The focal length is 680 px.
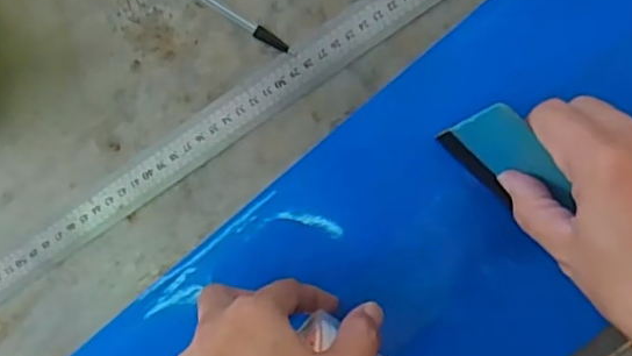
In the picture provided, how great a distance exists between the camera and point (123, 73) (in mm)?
413

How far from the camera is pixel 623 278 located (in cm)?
31.1

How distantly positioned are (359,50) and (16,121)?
8.53 inches

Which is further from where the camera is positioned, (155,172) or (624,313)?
(155,172)

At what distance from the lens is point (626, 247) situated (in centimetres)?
30.8

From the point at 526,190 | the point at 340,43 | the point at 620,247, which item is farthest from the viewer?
the point at 340,43

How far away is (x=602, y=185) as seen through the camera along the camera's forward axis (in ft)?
1.024

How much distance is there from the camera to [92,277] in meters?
0.429

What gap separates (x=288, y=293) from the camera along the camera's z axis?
37.7cm

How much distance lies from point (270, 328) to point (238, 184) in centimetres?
12.1

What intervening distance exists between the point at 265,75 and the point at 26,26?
0.496 feet

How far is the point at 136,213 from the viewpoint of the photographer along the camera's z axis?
0.425 meters

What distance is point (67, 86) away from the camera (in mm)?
412

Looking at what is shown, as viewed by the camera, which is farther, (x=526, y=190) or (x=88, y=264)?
(x=88, y=264)

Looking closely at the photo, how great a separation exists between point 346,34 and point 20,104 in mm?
206

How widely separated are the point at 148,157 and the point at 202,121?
1.63 inches

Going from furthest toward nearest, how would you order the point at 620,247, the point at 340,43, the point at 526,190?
the point at 340,43, the point at 526,190, the point at 620,247

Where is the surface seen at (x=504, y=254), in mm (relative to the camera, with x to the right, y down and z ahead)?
(122, 49, 454)

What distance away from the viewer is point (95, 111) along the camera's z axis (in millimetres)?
414

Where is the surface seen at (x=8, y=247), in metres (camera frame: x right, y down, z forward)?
(-0.196, 0.044, 0.428)

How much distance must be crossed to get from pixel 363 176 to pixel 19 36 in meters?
0.234

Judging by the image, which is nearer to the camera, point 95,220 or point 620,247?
point 620,247

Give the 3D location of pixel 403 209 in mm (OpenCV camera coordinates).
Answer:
(58, 21, 462)
